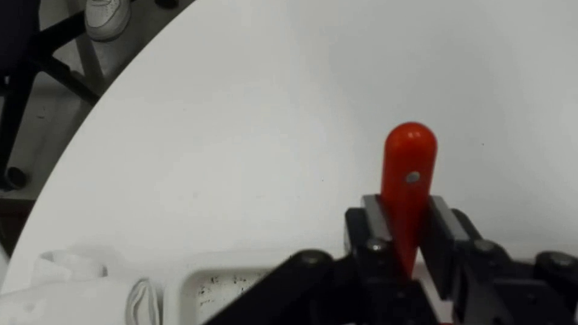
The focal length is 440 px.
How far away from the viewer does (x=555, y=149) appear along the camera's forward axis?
0.31 meters

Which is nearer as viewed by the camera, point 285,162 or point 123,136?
point 285,162

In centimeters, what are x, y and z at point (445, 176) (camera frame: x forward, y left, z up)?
(32.2, -11.6, -1.0)

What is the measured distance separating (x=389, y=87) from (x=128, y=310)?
0.25 meters

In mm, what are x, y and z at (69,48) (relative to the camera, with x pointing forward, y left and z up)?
(1407, 661, 345)

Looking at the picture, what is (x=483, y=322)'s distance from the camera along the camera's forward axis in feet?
0.35

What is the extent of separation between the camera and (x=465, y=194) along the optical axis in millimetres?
316

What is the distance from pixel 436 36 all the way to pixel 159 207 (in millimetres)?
262

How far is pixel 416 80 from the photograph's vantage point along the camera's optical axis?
0.34 metres

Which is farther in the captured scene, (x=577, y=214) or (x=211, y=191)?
(x=211, y=191)

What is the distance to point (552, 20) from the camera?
0.33 m

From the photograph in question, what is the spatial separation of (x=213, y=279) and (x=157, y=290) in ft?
0.17

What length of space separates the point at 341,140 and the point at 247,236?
105 mm

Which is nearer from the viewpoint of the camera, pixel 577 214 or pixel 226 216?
pixel 577 214

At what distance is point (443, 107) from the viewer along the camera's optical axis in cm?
33.4

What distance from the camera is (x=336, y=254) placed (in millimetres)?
319

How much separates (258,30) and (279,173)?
0.13m

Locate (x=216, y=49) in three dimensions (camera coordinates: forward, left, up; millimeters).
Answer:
(393, 62, 98)

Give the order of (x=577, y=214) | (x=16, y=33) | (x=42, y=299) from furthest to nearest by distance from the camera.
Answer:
(x=16, y=33) > (x=42, y=299) > (x=577, y=214)

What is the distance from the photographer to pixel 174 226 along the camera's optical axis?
1.200 ft

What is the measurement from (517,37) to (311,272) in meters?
0.30

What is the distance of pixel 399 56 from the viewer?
1.153 feet

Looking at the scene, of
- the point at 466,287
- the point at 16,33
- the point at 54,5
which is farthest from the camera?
the point at 54,5
